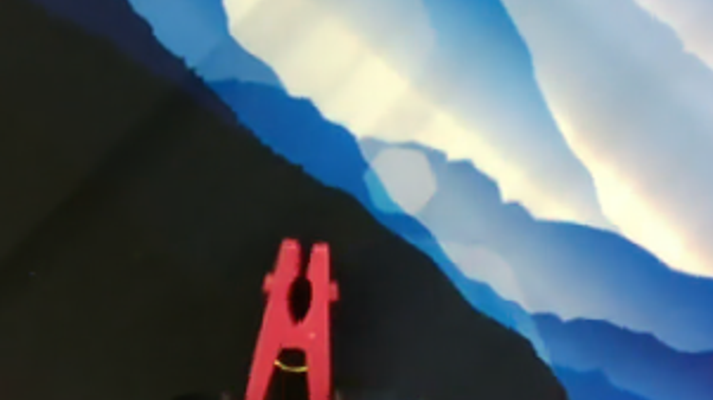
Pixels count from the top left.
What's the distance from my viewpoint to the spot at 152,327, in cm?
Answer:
29.0 centimeters
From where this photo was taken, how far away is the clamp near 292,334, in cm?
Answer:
28.3 centimeters
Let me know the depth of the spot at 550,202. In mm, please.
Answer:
293 millimeters
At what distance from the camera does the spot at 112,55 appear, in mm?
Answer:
295 millimeters
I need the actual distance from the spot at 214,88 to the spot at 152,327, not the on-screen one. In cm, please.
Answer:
6.8 centimeters
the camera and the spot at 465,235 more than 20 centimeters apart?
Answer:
yes
